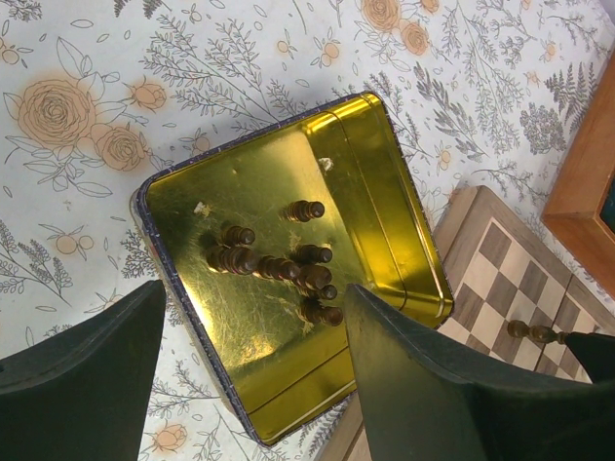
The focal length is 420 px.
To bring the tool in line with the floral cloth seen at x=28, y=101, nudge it left.
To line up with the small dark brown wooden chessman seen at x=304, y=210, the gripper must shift right.
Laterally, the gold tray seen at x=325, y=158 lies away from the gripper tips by 0.048 m to the right.
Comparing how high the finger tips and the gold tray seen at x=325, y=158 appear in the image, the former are lower.
